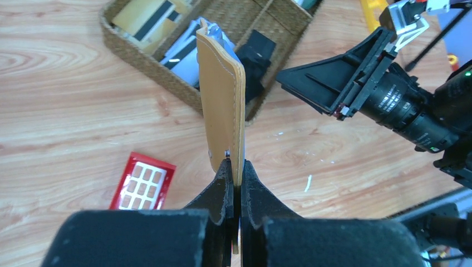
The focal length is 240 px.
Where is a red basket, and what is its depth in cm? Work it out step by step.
Location: (146, 178)
Edge pixels: (121, 179), (165, 195)
Span in pixels = sqrt((165 - 121)^2 + (195 - 179)^2) = 47 px
Physical span ≈ 6.6 cm
Distance = focal length * physical span / span in pixels = 240 * 6.6 / 47 = 33.7 cm
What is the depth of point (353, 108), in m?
0.265
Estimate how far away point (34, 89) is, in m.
0.322
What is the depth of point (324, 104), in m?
0.269
